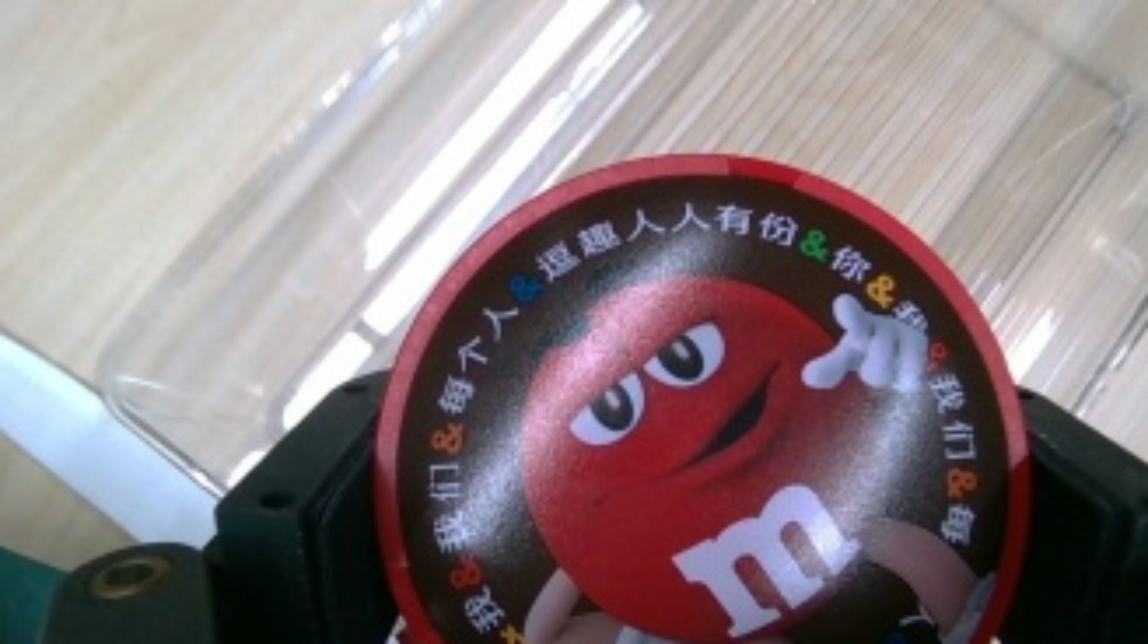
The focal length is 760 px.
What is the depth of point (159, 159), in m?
0.226
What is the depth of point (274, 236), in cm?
22.6
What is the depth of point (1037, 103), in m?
0.246
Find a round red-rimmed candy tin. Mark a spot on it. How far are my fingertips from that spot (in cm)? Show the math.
Where the fingertips would meet: pixel (698, 433), depth ≈ 11.2 cm
Round red-rimmed candy tin: pixel (705, 439), depth ≈ 7.5 cm
Forward = object depth - fingertip depth = 7.5 - 11.2 = -3.7 cm
Right of the fingertips ≈ -0.2 cm
Down from the fingertips ≈ 0.0 cm
Straight-line distance = sqrt(forward^2 + right^2 + down^2) = sqrt((-3.7)^2 + (-0.2)^2 + 0.0^2) = 3.7 cm
